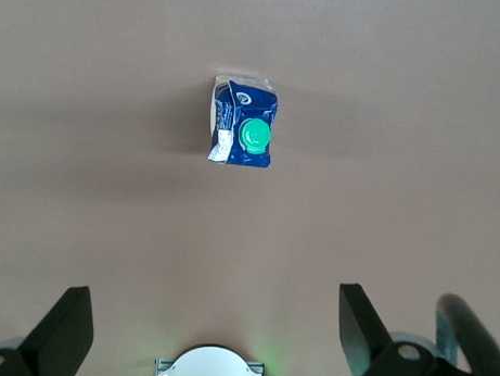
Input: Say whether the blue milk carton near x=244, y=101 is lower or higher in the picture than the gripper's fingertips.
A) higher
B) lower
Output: A
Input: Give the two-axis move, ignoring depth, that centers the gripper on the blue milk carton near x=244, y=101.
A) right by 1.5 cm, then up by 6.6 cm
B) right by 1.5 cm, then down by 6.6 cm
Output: A
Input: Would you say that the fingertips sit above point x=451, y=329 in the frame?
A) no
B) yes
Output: B
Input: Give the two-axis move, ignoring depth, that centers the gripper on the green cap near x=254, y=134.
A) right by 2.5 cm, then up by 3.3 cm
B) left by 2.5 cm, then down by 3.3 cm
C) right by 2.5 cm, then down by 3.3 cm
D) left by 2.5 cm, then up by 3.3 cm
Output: A
